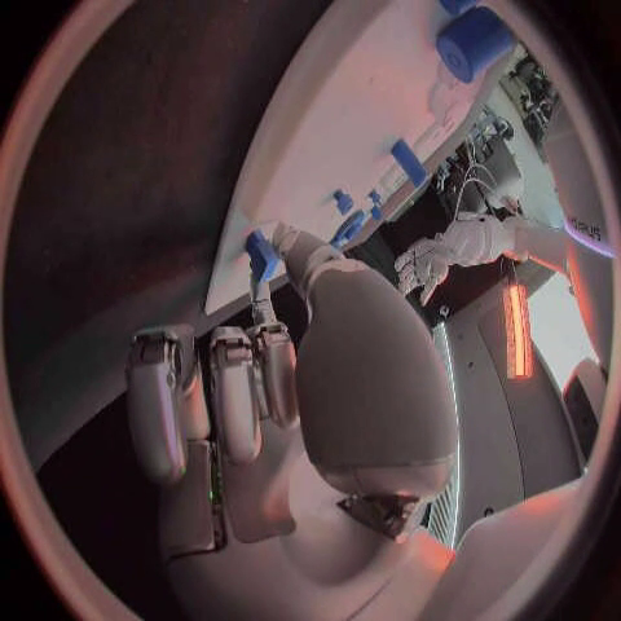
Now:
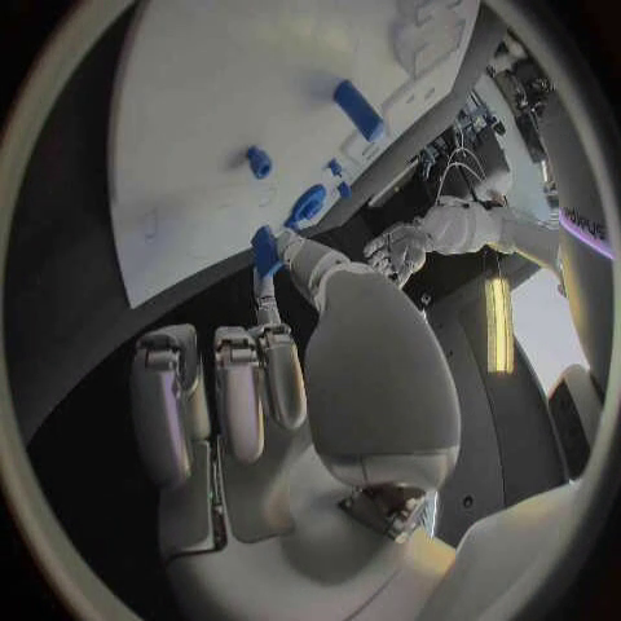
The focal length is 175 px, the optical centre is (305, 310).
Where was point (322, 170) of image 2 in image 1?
[364, 199]
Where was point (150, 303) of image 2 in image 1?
[222, 310]
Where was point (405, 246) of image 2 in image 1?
[429, 260]
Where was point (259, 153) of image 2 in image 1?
[344, 194]
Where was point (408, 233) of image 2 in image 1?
[431, 248]
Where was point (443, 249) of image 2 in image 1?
[463, 261]
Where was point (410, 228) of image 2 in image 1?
[433, 243]
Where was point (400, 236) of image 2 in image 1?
[424, 251]
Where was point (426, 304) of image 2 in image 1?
[444, 316]
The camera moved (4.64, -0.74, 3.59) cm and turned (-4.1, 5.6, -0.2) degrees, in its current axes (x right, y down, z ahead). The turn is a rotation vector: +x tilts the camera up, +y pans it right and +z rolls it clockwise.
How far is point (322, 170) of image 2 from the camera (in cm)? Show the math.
Match in image 1: (364, 199)
Lens distortion: too large to triangulate
Estimated depth ≈ 19.9 cm
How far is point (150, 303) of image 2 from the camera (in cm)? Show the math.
Match in image 1: (222, 310)
Lens distortion: too large to triangulate
Estimated depth ≈ 13.6 cm
